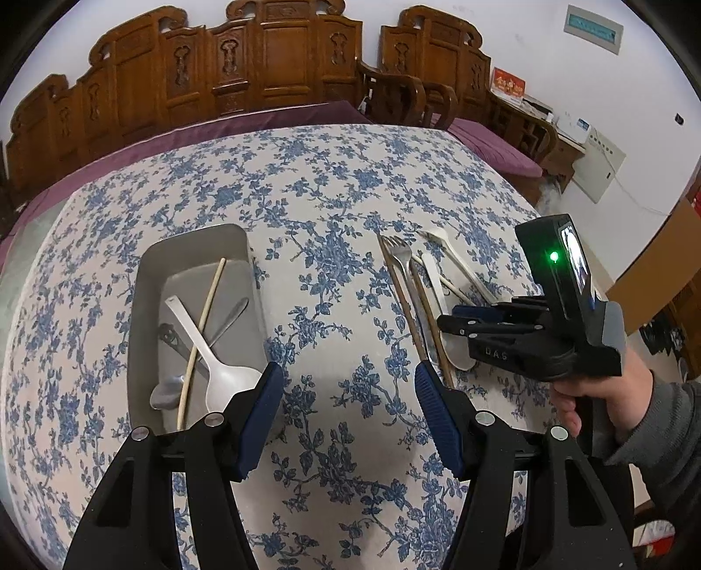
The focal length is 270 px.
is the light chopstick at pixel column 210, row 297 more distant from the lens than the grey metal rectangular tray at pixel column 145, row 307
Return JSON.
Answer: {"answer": true}
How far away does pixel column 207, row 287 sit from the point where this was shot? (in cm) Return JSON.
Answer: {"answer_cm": 26.7}
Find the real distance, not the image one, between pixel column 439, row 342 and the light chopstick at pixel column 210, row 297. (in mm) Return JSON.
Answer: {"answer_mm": 241}
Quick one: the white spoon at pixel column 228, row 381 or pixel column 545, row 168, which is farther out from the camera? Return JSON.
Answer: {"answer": "pixel column 545, row 168"}
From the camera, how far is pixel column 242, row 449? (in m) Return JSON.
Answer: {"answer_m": 0.065}
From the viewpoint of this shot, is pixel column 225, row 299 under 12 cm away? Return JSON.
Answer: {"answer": false}
